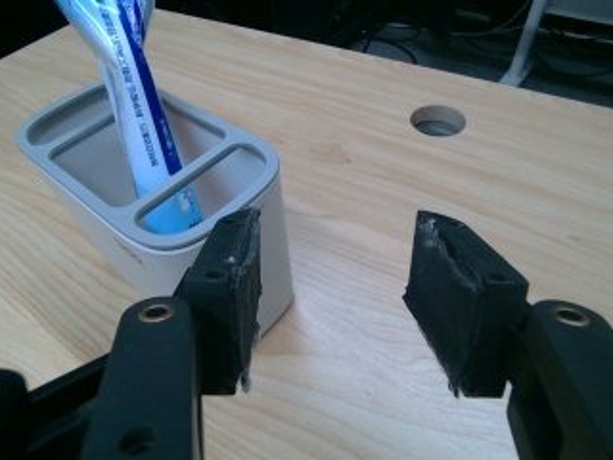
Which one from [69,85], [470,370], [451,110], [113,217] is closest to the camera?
[470,370]

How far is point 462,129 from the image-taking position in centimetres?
37.4

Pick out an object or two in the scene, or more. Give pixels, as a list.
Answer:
- holder (150,225)

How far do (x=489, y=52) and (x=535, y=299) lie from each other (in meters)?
1.683

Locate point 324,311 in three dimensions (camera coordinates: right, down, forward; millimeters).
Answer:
(12, 52, 265)

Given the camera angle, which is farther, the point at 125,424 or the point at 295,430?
the point at 295,430

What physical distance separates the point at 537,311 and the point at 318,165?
0.294 metres

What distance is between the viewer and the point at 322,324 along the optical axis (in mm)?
259

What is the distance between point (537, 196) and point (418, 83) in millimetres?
178

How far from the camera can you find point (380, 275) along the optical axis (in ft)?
0.917

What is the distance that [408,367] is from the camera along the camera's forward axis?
0.778ft

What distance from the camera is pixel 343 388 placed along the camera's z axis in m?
0.232

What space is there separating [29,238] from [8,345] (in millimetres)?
94

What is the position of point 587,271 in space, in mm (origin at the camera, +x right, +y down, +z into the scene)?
(182, 27, 270)

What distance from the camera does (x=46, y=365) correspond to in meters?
0.254

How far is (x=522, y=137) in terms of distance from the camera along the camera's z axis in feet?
1.186

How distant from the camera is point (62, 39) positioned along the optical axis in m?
0.561

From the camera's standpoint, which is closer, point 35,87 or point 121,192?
point 121,192
